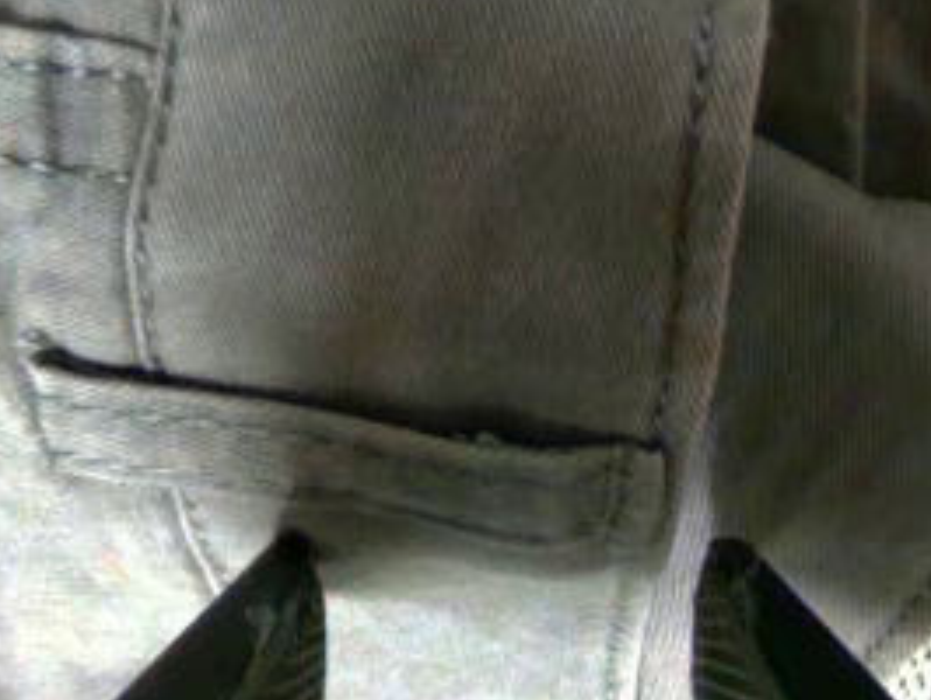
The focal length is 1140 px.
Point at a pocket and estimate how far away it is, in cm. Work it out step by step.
Position in the image: (127, 428)
Edge pixels: (33, 408), (662, 509)
Apparent span = √((662 - 33)² + (509 - 408)²) = 637 px
Actual span ≈ 5.1 cm
Distance = focal length × actual span / apparent span = 1140 × 5.1 / 637 = 9.1 cm
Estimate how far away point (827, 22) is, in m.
0.100
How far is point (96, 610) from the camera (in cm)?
10.3
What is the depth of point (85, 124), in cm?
8.2
